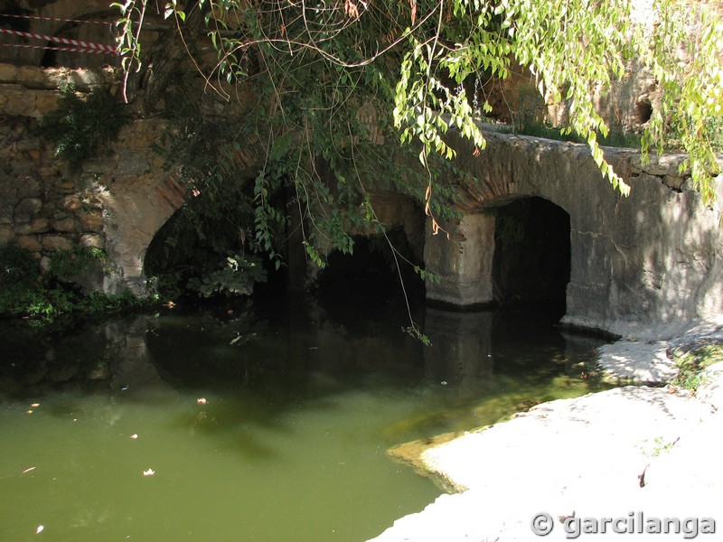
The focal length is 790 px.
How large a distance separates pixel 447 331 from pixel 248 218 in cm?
326

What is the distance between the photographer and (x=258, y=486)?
495 cm

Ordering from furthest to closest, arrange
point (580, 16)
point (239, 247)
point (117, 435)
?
point (239, 247), point (117, 435), point (580, 16)

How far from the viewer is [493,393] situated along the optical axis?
6531 mm

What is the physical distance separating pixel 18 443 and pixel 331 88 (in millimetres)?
3525

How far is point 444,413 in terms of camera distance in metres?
6.11

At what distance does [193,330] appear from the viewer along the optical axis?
8711 millimetres

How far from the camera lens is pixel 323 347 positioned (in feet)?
26.6

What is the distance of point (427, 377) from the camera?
705cm

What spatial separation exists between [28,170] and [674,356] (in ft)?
23.9

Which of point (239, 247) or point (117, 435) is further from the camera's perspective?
point (239, 247)

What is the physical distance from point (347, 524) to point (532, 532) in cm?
164

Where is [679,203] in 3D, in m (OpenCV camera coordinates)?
(2.89, -0.61, 7.19)

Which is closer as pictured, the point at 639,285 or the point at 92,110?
the point at 639,285

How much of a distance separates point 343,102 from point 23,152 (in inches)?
193

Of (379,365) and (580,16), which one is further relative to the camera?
(379,365)

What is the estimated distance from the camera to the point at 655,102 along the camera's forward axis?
32.0 feet

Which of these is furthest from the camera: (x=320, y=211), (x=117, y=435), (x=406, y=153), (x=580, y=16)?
(x=320, y=211)

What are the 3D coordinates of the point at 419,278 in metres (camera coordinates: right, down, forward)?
(0.79, 0.10, 10.75)

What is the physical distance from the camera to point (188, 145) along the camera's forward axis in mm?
8891

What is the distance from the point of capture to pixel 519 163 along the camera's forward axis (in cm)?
832

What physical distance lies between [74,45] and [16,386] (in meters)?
4.39

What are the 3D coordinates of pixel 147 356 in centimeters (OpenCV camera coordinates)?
(-211, 84, 778)
